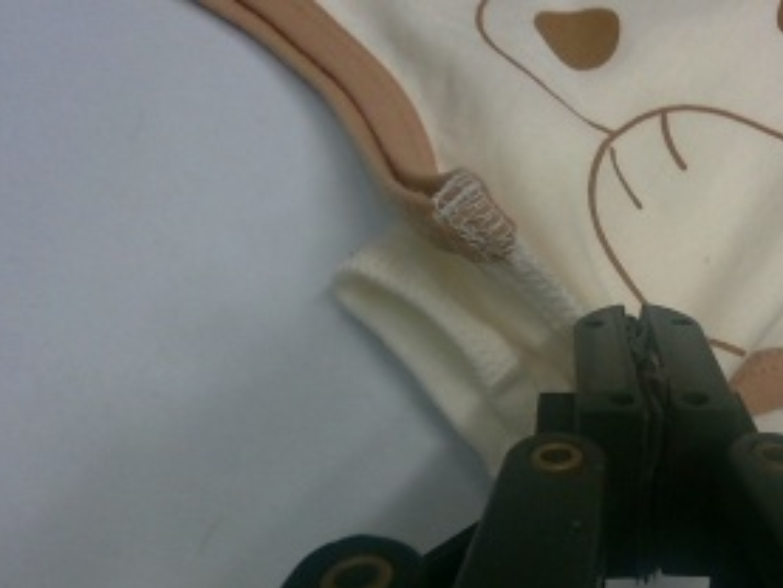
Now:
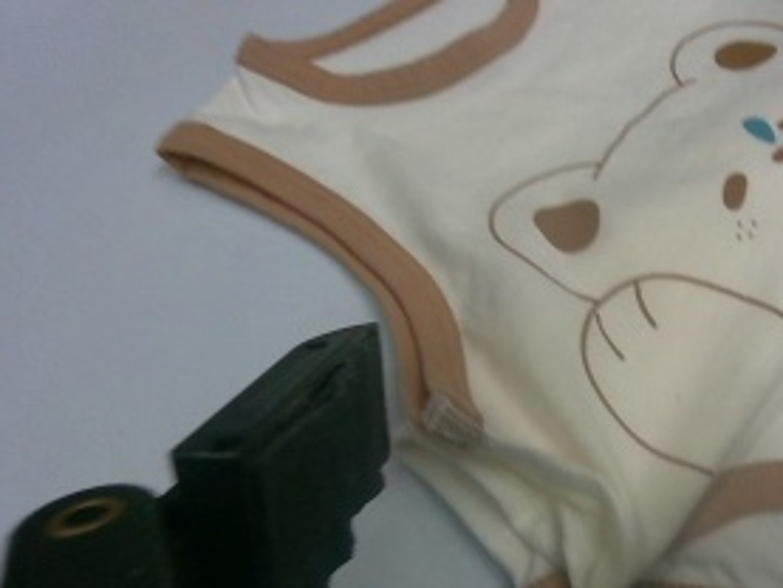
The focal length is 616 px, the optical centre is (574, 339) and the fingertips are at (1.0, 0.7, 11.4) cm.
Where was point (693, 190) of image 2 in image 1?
[741, 7]
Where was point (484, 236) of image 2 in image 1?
[470, 33]
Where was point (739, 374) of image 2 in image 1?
out of view
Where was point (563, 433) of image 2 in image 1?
[572, 288]
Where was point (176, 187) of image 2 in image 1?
out of view
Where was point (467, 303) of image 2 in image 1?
[443, 118]
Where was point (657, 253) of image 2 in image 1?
[690, 79]
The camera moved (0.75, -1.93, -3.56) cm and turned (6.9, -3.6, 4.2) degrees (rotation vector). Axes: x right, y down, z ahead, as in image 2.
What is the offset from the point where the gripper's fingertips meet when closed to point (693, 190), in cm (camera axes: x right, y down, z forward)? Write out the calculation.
In image 1: (741, 7)
Lens distortion: small
Without the rotation = (741, 7) rotated by (-6.9, 3.6, -4.2) degrees = (751, 81)
Disparity in y = 81 − 190 = -109 px
Pixels from centre = 81 − 339 = -258 px
Depth = (focal length × move down − pixels from centre × move ahead) ÷ disparity = (616 × (-1.93) − (-258) × (-3.56)) ÷ (-109) = (-1188.88 − 918.48) ÷ (-109) = -2107.36 ÷ (-109) = 19.3 cm
Right of the camera = (x − centre x) × depth ÷ focal length = (693 − 574) × 19.3 ÷ 616 = 3.7 cm
Down from the camera = (y − centre y) × depth ÷ focal length = (190 − 339) × 19.3 ÷ 616 = -4.7 cm
From the fingertips = (right, down, depth) − fingertips = (3.7, -4.7, 19.3) − (1.0, 0.7, 11.4) = (2.7, -5.4, 7.9) cm
Between the fingers? no
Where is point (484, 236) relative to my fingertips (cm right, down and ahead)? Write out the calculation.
In image 1: (470, 33)
Lens distortion: small
Without the rotation = (470, 33) rotated by (-6.9, 3.6, -4.2) degrees = (495, 129)
Disparity in y = 129 − 236 = -107 px
Pixels from centre = 129 − 339 = -210 px
Depth = (focal length × move down − pixels from centre × move ahead) ÷ disparity = (616 × (-1.93) − (-210) × (-3.56)) ÷ (-107) = (-1188.88 − 747.6) ÷ (-107) = -1936.48 ÷ (-107) = 18.1 cm
Right of the camera = (x − centre x) × depth ÷ focal length = (484 − 574) × 18.1 ÷ 616 = -2.6 cm
Down from the camera = (y − centre y) × depth ÷ focal length = (236 − 339) × 18.1 ÷ 616 = -3.0 cm
From the fingertips = (right, down, depth) − fingertips = (-2.6, -3.0, 18.1) − (1.0, 0.7, 11.4) = (-3.6, -3.7, 6.7) cm
Between the fingers? no
